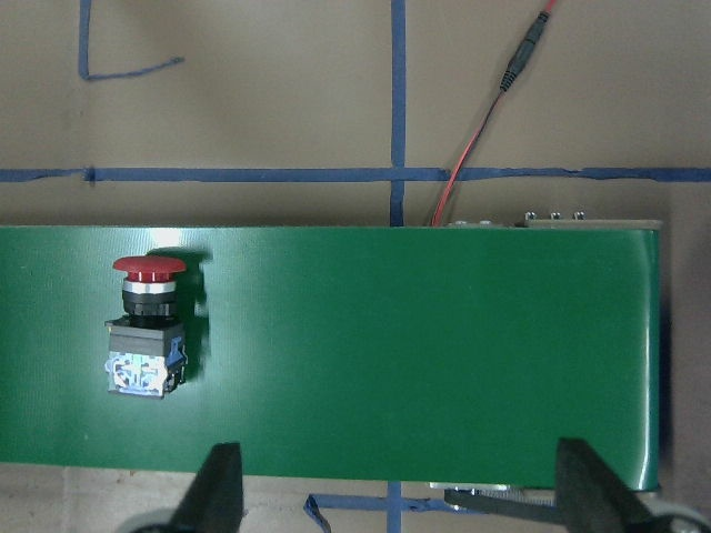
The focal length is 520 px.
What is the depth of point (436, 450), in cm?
28.7
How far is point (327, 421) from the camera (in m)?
0.292
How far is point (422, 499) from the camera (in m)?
0.355
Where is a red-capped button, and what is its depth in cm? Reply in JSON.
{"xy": [147, 269], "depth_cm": 28.4}
